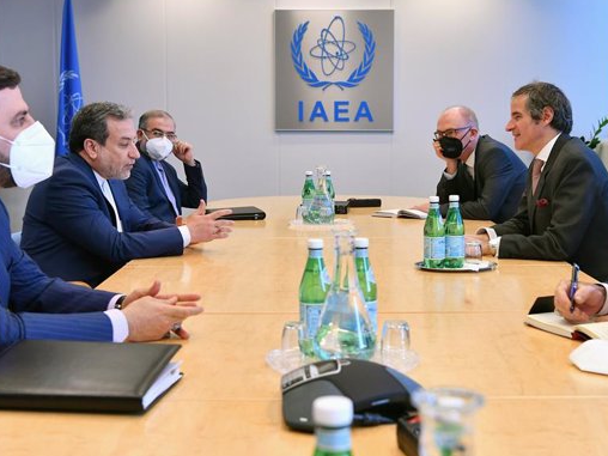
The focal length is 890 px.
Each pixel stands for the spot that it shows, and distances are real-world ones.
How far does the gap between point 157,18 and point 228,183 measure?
1.59 m

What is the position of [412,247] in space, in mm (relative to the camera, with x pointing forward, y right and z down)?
(3795, 466, 82)

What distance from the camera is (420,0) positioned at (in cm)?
780

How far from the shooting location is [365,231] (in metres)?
4.37

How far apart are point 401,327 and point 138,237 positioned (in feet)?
6.22

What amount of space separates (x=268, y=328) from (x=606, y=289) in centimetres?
95

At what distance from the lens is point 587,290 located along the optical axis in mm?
2333

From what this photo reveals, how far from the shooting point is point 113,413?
1.63 m

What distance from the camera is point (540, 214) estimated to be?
3.79 metres

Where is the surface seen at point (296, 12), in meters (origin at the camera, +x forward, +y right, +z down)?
(7.81, -0.07, -1.89)

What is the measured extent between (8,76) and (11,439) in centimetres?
124

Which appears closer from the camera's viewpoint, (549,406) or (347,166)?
(549,406)

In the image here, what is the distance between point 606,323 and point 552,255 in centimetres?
130

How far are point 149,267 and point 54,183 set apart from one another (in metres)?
0.55

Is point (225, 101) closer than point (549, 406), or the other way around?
point (549, 406)

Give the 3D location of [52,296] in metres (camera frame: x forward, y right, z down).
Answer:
(2.72, -0.76, 0.21)

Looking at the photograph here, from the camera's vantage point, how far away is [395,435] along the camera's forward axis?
1.48 meters

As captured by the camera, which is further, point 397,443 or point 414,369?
point 414,369

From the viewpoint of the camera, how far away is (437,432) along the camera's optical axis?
71cm

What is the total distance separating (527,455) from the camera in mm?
1390

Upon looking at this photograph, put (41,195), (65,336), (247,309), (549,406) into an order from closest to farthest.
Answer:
(549,406) → (65,336) → (247,309) → (41,195)

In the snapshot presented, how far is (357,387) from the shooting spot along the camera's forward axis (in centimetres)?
153

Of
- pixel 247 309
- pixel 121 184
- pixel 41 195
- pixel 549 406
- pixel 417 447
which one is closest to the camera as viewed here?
pixel 417 447
